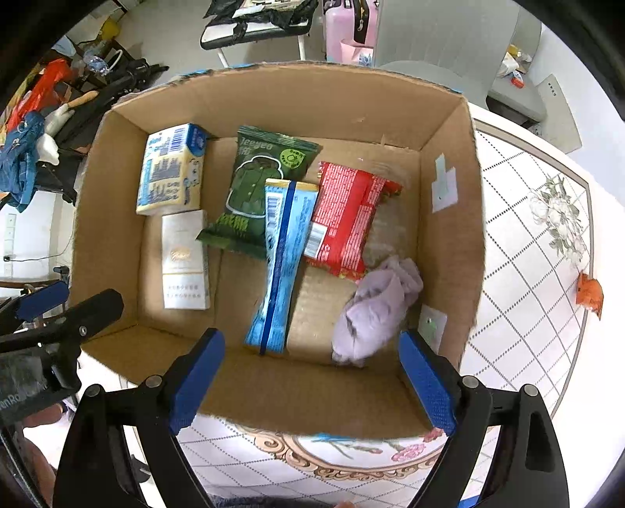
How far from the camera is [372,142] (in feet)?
0.738

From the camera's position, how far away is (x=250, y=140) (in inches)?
8.10

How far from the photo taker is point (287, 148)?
0.686 ft

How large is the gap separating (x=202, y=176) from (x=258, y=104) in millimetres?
107

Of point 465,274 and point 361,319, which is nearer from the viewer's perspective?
point 465,274

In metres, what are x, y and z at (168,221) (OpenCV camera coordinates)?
(-0.157, -0.049, 0.231)

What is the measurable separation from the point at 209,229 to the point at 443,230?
0.676 ft

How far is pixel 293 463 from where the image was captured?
0.835 ft

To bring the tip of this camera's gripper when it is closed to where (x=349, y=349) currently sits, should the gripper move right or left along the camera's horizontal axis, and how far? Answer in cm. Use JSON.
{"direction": "right", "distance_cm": 3.2}

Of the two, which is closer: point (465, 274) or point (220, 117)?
point (465, 274)

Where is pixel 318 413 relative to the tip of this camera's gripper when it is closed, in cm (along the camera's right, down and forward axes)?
(0.5, 7.1, 2.3)

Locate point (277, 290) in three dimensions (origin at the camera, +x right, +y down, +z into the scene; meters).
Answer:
(-0.027, 0.021, 0.203)

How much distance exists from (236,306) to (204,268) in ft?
0.168

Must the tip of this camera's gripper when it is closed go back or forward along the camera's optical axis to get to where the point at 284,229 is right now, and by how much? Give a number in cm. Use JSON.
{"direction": "forward", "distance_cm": 6.1}

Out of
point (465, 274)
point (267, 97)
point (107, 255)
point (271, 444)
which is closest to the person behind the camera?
point (465, 274)

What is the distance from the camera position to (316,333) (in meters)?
0.235

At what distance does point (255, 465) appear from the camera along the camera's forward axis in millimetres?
260

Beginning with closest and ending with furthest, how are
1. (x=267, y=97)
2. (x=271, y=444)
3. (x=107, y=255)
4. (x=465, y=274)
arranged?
(x=465, y=274)
(x=267, y=97)
(x=107, y=255)
(x=271, y=444)

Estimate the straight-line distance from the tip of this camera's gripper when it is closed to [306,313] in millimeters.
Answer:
108

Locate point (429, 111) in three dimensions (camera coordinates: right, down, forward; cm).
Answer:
(10.0, -12.9, 15.4)

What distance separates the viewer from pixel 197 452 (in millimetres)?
268

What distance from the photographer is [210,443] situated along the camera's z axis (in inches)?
10.41

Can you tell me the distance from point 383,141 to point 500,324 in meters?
0.262

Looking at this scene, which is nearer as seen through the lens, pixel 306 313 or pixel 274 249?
pixel 274 249

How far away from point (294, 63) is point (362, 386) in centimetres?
27.0

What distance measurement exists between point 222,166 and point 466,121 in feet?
0.793

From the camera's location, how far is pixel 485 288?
228 millimetres
